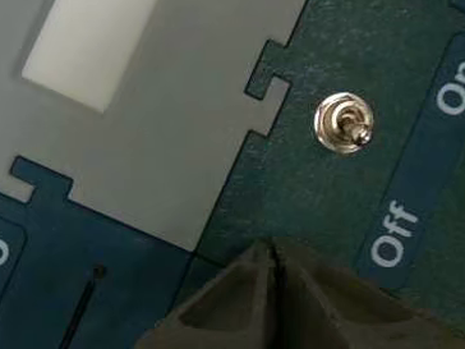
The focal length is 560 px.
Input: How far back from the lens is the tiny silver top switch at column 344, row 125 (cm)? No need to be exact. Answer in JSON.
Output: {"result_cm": 15}
